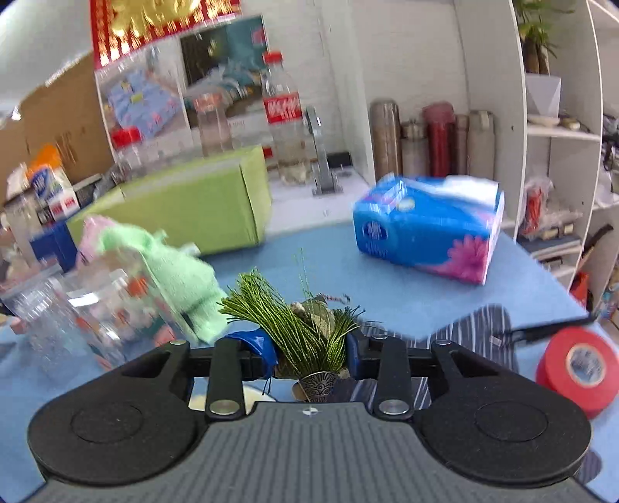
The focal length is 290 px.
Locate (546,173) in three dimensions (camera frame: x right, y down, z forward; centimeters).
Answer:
(71.3, -24.5, 63.5)

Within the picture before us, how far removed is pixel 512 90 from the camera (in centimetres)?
38.1

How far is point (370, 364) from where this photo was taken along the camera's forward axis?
8.9 centimetres

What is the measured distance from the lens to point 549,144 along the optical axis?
591mm

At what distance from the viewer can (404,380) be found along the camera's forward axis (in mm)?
67

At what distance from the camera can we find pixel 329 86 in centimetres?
52.8

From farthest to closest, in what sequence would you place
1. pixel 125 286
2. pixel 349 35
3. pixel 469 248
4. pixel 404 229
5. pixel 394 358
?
1. pixel 349 35
2. pixel 404 229
3. pixel 469 248
4. pixel 125 286
5. pixel 394 358

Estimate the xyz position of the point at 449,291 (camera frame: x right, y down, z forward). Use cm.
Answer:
(11.5, 3.2, 22.2)

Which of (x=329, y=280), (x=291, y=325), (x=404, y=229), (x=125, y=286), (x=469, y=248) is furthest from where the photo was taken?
(x=329, y=280)

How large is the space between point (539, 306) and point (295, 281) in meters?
0.22

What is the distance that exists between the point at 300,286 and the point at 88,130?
0.66 metres

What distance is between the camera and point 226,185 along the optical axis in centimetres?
28.2

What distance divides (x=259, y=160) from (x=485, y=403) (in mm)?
374

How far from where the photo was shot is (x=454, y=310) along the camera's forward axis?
203 millimetres

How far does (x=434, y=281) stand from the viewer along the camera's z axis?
23.6 cm

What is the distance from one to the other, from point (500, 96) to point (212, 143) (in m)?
0.56

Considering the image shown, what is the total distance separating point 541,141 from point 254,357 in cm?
91.9

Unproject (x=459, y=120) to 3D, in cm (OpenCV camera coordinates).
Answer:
(32.1, -28.9, 52.2)

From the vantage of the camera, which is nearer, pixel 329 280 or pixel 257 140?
pixel 329 280

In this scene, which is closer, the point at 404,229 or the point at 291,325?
the point at 291,325

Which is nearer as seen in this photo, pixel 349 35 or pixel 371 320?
pixel 371 320

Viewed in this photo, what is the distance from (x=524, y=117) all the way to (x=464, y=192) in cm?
35.4

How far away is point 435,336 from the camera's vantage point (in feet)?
0.61
